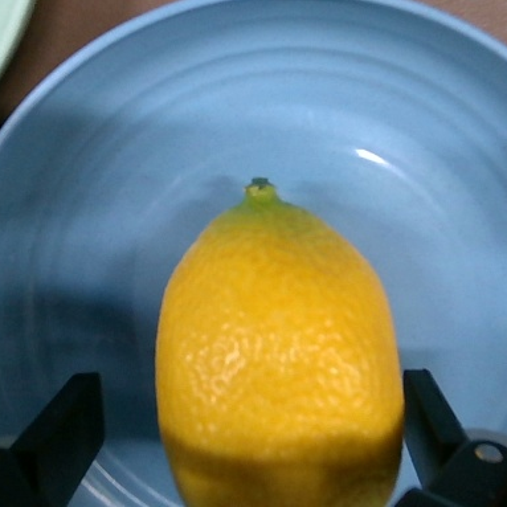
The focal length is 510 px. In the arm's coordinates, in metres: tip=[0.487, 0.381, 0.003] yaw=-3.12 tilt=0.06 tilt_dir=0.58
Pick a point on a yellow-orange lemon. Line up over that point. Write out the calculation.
Yellow-orange lemon: pixel (278, 334)
Where the gripper would land: (256, 365)
Offset right in the picture ≈ 0.012 m
Offset up in the picture ≈ 0.039 m
Picture right, in the arm's axes = (cos(yaw), sin(yaw)) = (cos(-3.12), sin(-3.12)) = (-1.000, -0.022)
Picture up, in the arm's axes = (-sin(yaw), cos(yaw)) = (0.022, -1.000)
Move = offset right × picture right + offset up × picture up = 0.012 × (-1.000, -0.022) + 0.039 × (0.022, -1.000) = (-0.011, -0.039) m
New position = tip + move = (0.487, 0.381) + (-0.011, -0.039) = (0.476, 0.342) m
Distance to move = √((-0.011)² + (-0.039)²) = 0.041 m
Lined up to begin with (within 0.02 m)? 0.041 ≥ 0.02, so no
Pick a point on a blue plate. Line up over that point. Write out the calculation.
Blue plate: pixel (392, 97)
Where the gripper would land: (256, 365)
Offset right in the picture ≈ 0.042 m
Offset up in the picture ≈ 0.087 m
Picture right, in the arm's axes = (cos(yaw), sin(yaw)) = (cos(-3.12), sin(-3.12)) = (-1.000, -0.022)
Picture up, in the arm's axes = (-sin(yaw), cos(yaw)) = (0.022, -1.000)
Move = offset right × picture right + offset up × picture up = 0.042 × (-1.000, -0.022) + 0.087 × (0.022, -1.000) = (-0.040, -0.088) m
New position = tip + move = (0.487, 0.381) + (-0.040, -0.088) = (0.447, 0.293) m
Distance to move = √((-0.040)² + (-0.088)²) = 0.097 m
Lined up to begin with (within 0.02 m)? 0.097 ≥ 0.02, so no
